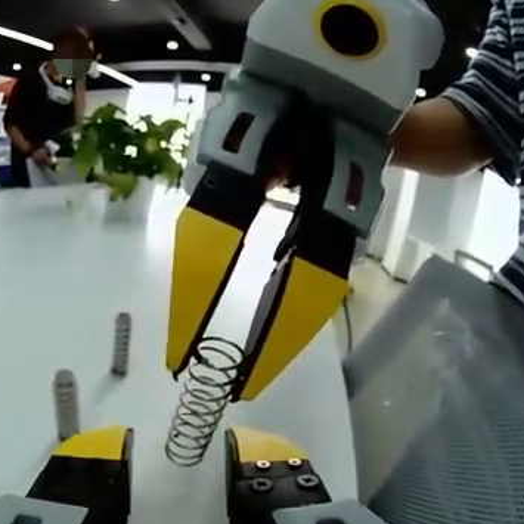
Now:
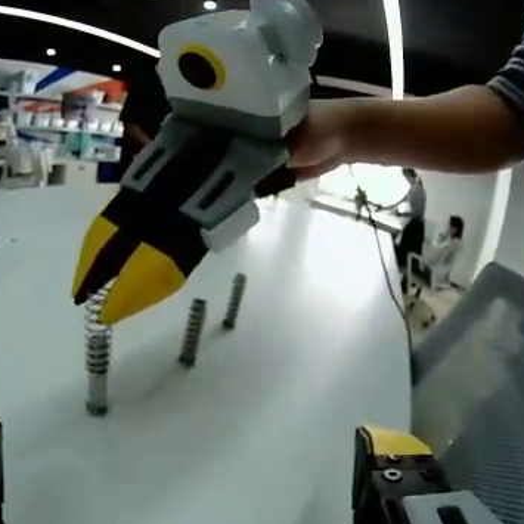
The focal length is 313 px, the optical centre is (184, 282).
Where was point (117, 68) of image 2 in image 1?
[17, 67]
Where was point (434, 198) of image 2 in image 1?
hidden
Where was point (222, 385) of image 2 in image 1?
hidden
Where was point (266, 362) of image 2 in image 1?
[169, 417]
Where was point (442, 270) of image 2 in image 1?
hidden
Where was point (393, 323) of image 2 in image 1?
hidden
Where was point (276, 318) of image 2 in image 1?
hidden
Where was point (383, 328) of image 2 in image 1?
hidden
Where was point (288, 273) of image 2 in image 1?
hidden
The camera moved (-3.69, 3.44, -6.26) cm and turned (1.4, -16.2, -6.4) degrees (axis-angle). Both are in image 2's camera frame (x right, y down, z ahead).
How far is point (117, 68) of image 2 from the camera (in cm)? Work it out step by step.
Same point in image 1: (17, 67)
Lens distortion: too large to triangulate
Estimated depth ≈ 425.2 cm
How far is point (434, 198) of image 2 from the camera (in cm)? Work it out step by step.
Same point in image 1: hidden, so can't triangulate
Estimated depth ≈ 333.8 cm
